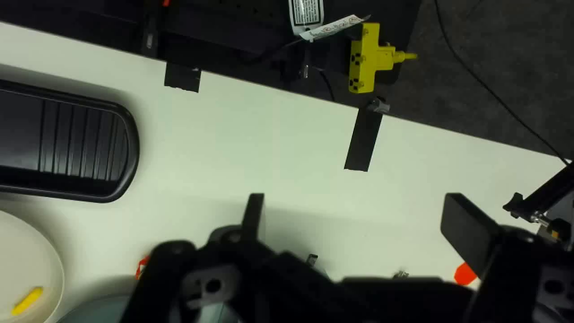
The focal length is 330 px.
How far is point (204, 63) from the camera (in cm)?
49.0
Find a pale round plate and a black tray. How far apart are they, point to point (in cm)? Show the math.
Pale round plate: pixel (30, 268), depth: about 51.3 cm
Black tray: pixel (70, 140), depth: about 47.4 cm
Difference across the image: about 21.5 cm
Depth difference = 51.3 - 47.4 = 3.9 cm
Total distance = sqrt(difference across the image^2 + depth difference^2) = sqrt(21.5^2 + 3.9^2) = 21.9 cm
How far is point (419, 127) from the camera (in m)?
0.611
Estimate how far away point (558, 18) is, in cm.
149.8
